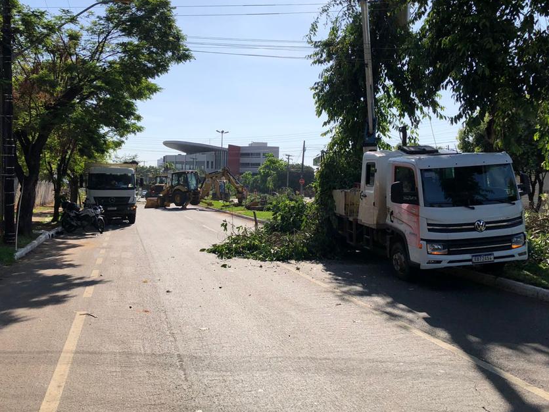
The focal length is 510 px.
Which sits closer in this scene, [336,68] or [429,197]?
[429,197]

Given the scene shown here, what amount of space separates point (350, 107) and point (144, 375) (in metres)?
12.4

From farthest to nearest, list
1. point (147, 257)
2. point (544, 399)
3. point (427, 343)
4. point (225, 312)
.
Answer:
1. point (147, 257)
2. point (225, 312)
3. point (427, 343)
4. point (544, 399)

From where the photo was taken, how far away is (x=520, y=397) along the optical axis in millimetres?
4630

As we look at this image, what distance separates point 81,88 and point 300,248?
9.28 metres

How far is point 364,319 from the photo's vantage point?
7.35 meters

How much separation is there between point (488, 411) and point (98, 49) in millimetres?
16534

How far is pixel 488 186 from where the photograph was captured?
957 centimetres

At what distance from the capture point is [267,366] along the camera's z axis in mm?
5306

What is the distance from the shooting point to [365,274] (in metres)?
11.2

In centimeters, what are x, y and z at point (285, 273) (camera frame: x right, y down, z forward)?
(25, 153, 1153)

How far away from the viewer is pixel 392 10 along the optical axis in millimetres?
13308

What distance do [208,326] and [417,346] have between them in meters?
2.73

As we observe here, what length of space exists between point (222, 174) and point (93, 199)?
1858cm

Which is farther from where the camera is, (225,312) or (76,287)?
(76,287)

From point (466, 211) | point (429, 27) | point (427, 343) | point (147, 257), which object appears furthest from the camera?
point (147, 257)

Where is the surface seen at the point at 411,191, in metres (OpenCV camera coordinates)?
(2.61, -0.29, 9.74)

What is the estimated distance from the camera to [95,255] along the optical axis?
14.4 metres

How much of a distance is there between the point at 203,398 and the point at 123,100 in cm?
1459

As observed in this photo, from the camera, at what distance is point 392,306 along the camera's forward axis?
8.17m

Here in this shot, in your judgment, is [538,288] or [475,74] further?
[475,74]

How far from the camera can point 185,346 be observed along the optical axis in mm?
5989

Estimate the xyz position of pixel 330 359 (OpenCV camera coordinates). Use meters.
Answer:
(0.60, 1.66, 5.57)
